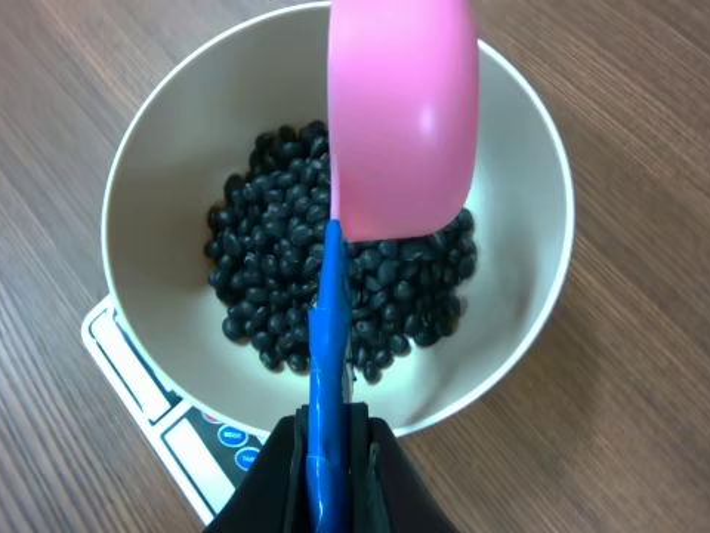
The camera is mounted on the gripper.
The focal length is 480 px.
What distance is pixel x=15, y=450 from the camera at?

257 mm.

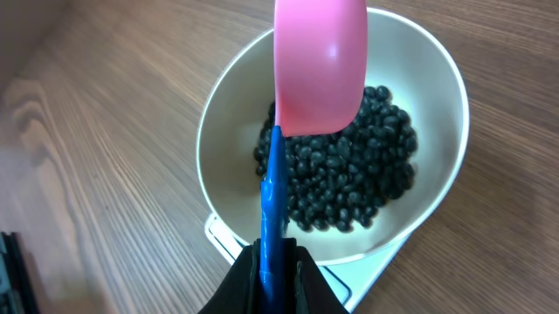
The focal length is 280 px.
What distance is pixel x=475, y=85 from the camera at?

235 mm.

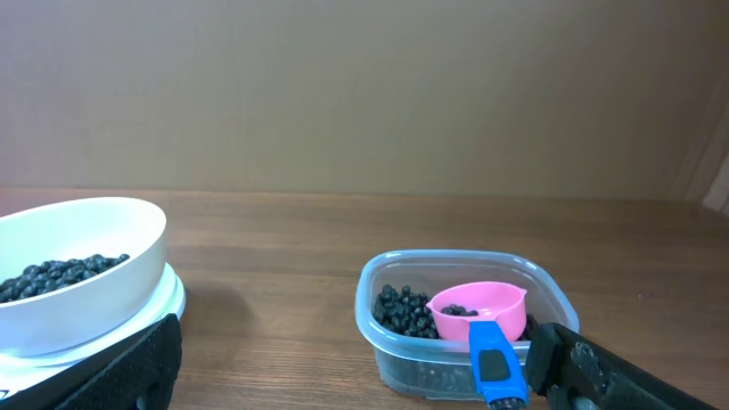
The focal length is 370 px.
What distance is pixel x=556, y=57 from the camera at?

531 mm.

